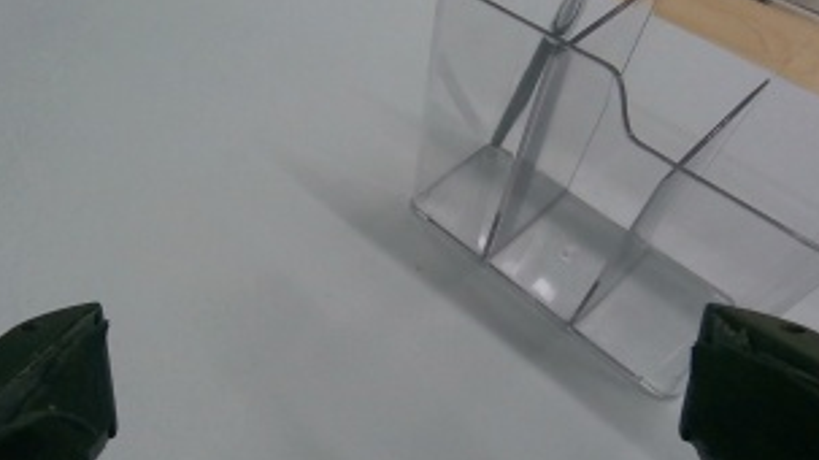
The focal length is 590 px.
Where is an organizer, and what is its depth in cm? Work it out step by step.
Position in the image: (660, 185)
Opposite edges: (432, 41), (812, 285)
Apparent size = sqrt((812 - 432)^2 + (285 - 41)^2) = 452 px
True size: about 12.3 cm
Depth = focal length * true size / apparent size = 590 * 12.3 / 452 = 16.1 cm
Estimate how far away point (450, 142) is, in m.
0.209
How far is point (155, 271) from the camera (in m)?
0.237
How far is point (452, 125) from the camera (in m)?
0.202
